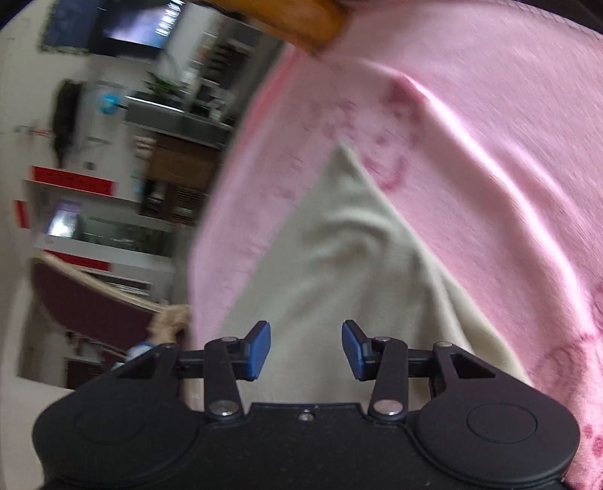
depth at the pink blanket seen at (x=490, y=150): 12.2 cm
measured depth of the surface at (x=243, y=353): 9.2 cm
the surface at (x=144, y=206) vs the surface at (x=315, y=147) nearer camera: The surface at (x=315, y=147)
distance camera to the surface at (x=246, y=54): 163.2 cm
